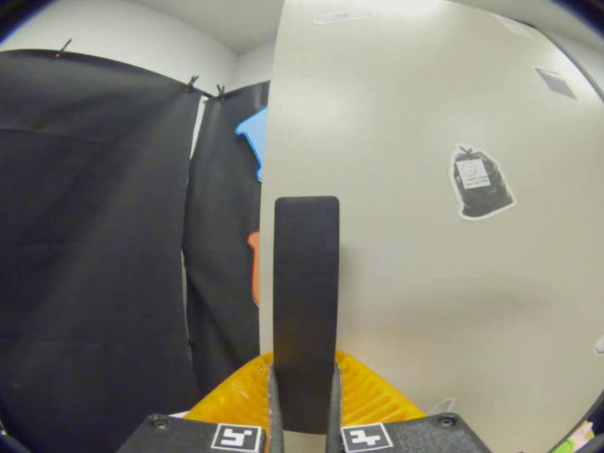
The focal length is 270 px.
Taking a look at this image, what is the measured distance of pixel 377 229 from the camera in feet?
0.509

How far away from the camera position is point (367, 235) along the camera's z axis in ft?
0.512

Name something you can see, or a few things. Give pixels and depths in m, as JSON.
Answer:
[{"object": "black vertical door handle", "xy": [306, 303], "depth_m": 0.126}, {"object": "pale grey cabinet door", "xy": [449, 278], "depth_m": 0.135}]

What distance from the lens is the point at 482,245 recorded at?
13.2 cm

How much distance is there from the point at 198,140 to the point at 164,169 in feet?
0.622

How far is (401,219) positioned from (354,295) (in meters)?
0.058

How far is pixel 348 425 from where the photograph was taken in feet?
0.217

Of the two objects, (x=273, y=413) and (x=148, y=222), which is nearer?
(x=273, y=413)

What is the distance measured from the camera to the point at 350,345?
143 millimetres

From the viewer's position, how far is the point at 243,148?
822mm

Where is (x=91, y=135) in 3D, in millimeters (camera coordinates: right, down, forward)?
(-617, -328, 566)

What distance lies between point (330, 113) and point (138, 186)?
73.2 centimetres

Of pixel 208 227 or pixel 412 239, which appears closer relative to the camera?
pixel 412 239

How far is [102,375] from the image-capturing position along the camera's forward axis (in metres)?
0.519

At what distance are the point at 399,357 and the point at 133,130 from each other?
36.12 inches

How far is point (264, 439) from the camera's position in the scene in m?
0.055

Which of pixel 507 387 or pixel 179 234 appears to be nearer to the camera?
pixel 507 387

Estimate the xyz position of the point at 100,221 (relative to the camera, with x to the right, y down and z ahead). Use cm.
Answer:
(-56.9, -3.2, 60.1)
